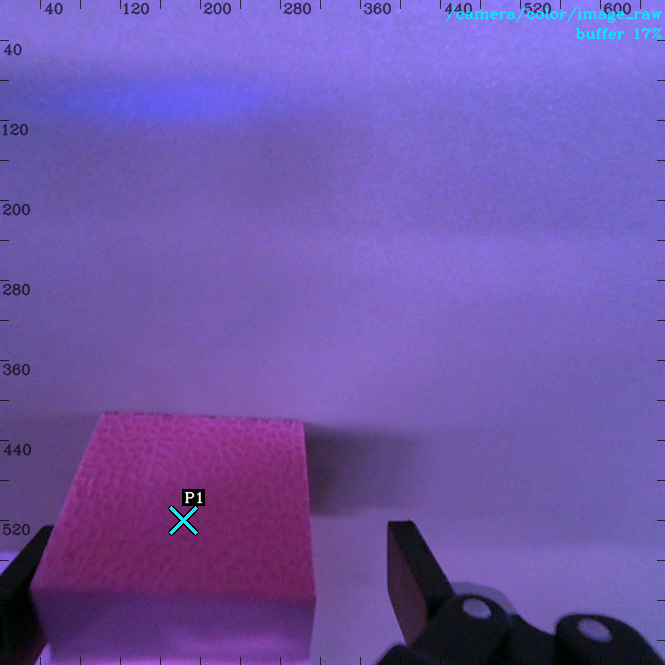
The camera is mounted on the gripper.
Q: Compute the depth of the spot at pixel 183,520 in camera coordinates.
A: I'd say 0.128 m.
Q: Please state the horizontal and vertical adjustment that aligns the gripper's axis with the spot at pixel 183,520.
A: Slide 0.009 m left and 0.020 m up.
